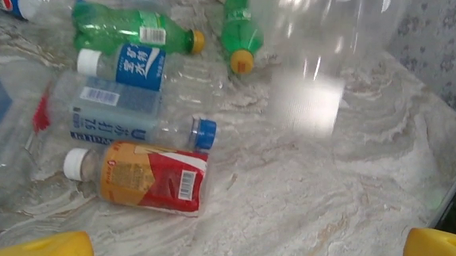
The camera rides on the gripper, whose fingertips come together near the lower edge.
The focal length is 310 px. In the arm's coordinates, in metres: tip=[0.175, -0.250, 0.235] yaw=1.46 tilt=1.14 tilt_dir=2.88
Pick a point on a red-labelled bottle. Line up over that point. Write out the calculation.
Red-labelled bottle: at (143, 179)
Going straight down, the gripper lands: below the image
Offset right in the image ≈ -0.039 m
Offset up in the image ≈ 0.101 m
Image right, in the arm's axes = (cos(yaw), sin(yaw)) = (cos(1.46), sin(1.46)) = (0.111, 0.994)
Image up, in the arm's axes = (-sin(yaw), cos(yaw)) = (-0.994, 0.111)
Move = offset right * image right + offset up * image up = -0.039 * (0.111, 0.994) + 0.101 * (-0.994, 0.111) = (-0.105, -0.028) m
Target = tip + move = (0.175, -0.250) + (-0.105, -0.028) = (0.070, -0.278) m
Length of the move = sqrt((-0.105)^2 + (-0.028)^2) = 0.109 m
Lined up before moving (within 0.02 m)? 0.109 >= 0.02, so no
